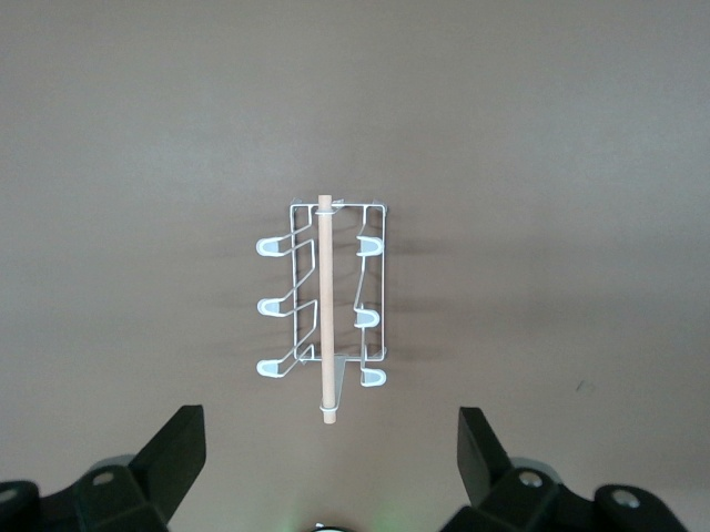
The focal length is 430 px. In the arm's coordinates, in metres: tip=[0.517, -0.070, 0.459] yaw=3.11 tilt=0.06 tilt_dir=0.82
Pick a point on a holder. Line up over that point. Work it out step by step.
Holder: pixel (369, 318)
Where the gripper would land: (364, 271)
Offset right in the picture ≈ 0.009 m
Offset up in the picture ≈ -0.031 m
Picture right, in the arm's axes = (cos(yaw), sin(yaw)) = (cos(3.11), sin(3.11)) = (-1.000, 0.032)
Picture up, in the arm's axes = (-sin(yaw), cos(yaw)) = (-0.032, -1.000)
Move = offset right * picture right + offset up * picture up = 0.009 * (-1.000, 0.032) + (-0.031) * (-0.032, -1.000) = (-0.008, 0.031) m
New position = tip + move = (0.517, -0.070) + (-0.008, 0.031) = (0.509, -0.039) m
Distance to move = sqrt((-0.008)^2 + 0.031^2) = 0.032 m
Lined up before moving (within 0.02 m)? 0.032 >= 0.02, so no
